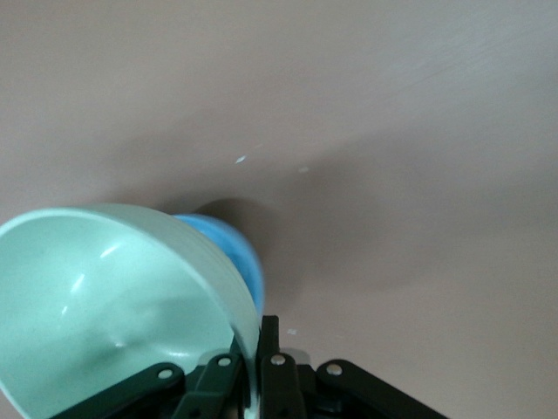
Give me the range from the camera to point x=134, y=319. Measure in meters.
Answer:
0.189
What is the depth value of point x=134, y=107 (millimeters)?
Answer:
317
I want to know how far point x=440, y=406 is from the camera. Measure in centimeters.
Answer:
33.2
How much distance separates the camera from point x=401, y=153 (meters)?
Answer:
0.281
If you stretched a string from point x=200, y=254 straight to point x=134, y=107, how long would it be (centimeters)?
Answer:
24.2
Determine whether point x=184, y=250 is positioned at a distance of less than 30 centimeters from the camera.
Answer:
Yep.
